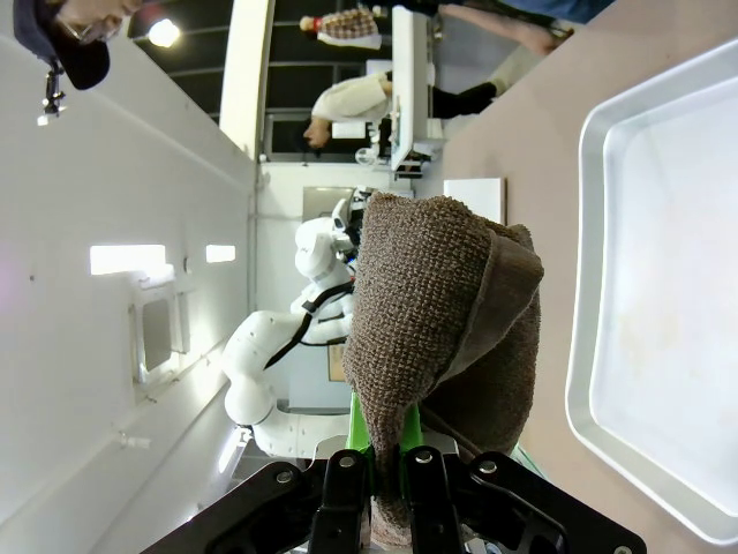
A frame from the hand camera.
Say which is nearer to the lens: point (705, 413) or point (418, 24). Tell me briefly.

That would be point (705, 413).

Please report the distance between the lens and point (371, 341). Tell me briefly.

0.11 meters from the camera.

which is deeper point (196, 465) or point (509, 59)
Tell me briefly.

Point (196, 465), I'd say.

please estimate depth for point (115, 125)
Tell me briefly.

Point (115, 125) sits about 2.20 meters away.

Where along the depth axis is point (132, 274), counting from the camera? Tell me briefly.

It's roughly 2.53 meters from the lens.

